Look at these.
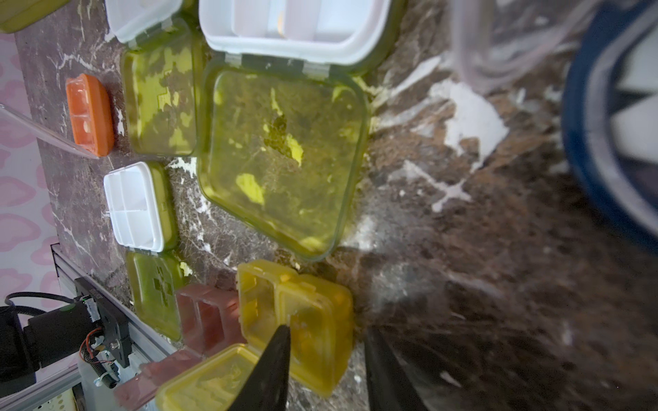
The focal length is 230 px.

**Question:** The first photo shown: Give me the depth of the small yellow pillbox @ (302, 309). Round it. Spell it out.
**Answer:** Nine centimetres

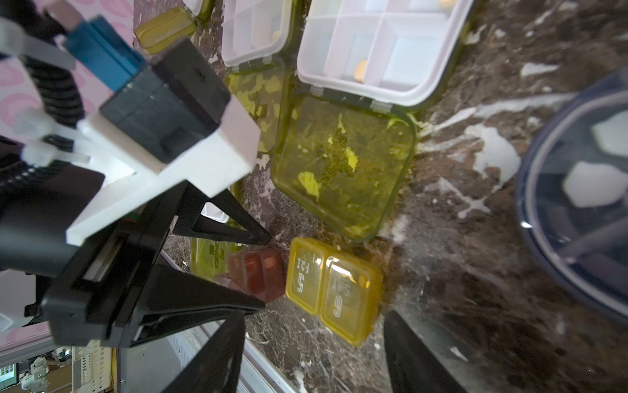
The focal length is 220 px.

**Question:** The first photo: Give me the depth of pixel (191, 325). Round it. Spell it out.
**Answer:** Sixteen centimetres

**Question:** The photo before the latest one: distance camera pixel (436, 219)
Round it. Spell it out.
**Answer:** Eight centimetres

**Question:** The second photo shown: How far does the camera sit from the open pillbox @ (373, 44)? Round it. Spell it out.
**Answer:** Eleven centimetres

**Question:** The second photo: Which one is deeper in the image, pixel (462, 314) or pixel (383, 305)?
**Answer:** Pixel (383, 305)

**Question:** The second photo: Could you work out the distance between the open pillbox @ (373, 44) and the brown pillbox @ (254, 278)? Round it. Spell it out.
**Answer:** Sixteen centimetres

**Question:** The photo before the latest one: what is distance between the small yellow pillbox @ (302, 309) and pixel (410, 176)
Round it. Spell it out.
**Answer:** Six centimetres

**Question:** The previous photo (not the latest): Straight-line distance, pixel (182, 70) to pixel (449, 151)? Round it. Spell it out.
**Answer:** Sixteen centimetres

